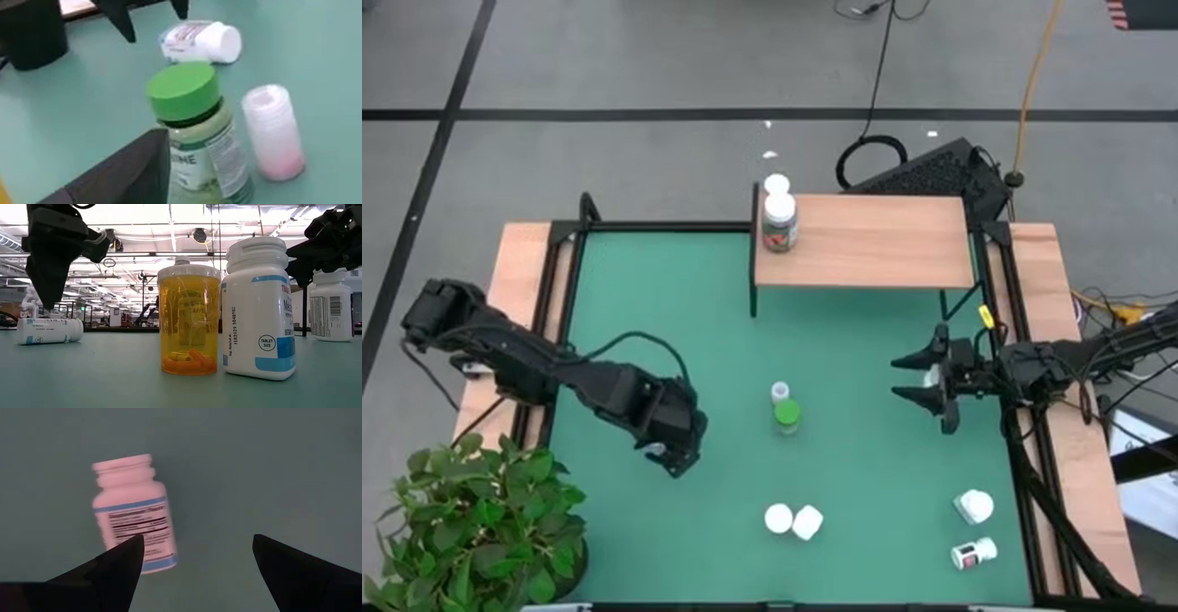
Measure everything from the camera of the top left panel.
[request] Planning a pinch grasp on the small white bottle located at column 269, row 128: how wide is it? In centimetres, please. Digits only.
[reply] 3.3
[request] how long is the small white bottle located at column 269, row 128 actually, not in the image
In centimetres, please. Digits only.
[reply] 6.7
[request] i need the depth for the small white bottle located at column 269, row 128
In centimetres, please. Digits only.
[reply] 30.8
